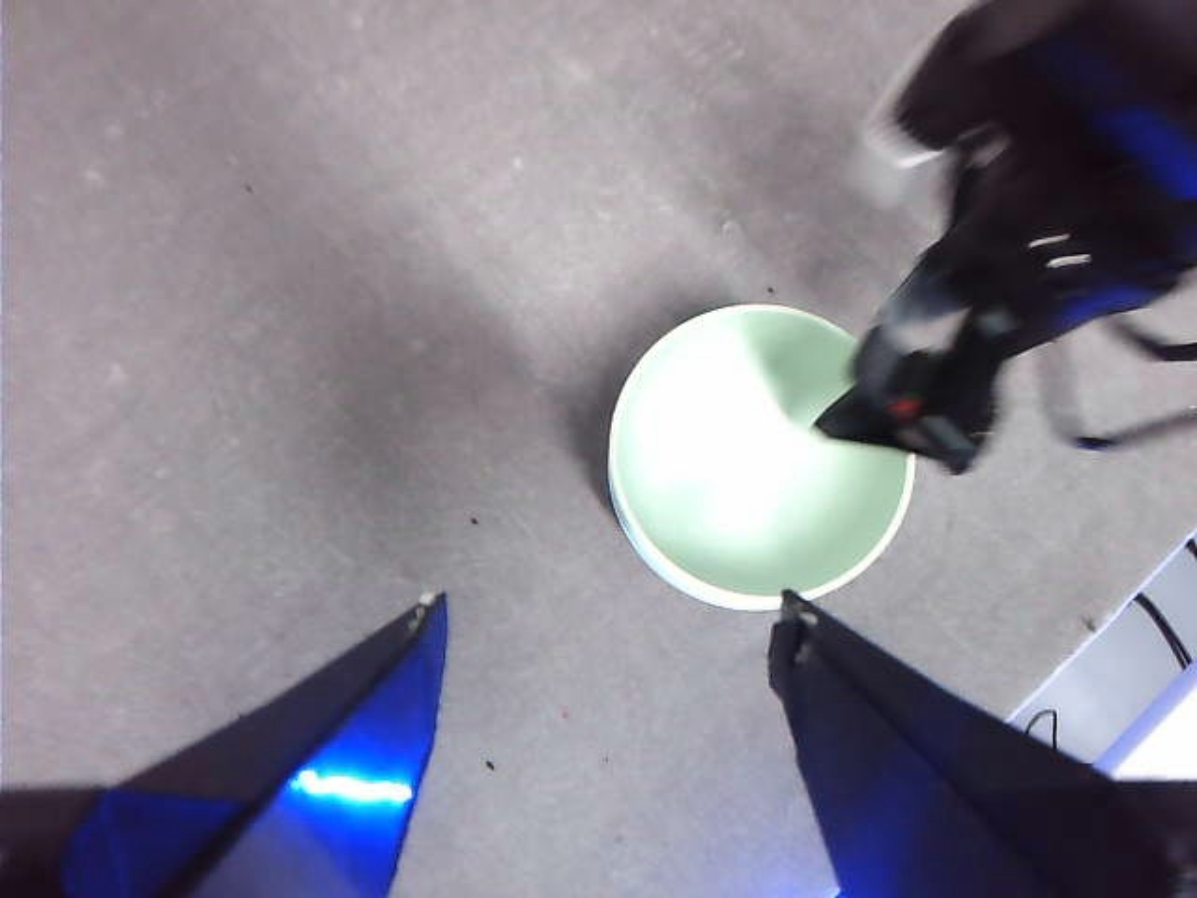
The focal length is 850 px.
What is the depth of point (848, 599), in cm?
45.1
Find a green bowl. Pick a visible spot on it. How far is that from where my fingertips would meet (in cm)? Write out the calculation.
Where the fingertips would meet: pixel (612, 622), depth ~ 13.3 cm
Green bowl: pixel (745, 506), depth ~ 45.3 cm
Forward = object depth - fingertip depth = 45.3 - 13.3 = 32.0 cm
Right of the fingertips ~ 7.1 cm
Down from the fingertips ~ 0.3 cm
Distance = sqrt(forward**2 + right**2 + down**2) = sqrt(32.0**2 + 7.1**2 + 0.3**2) = 32.8 cm
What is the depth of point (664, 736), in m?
0.087
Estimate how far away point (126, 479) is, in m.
0.452
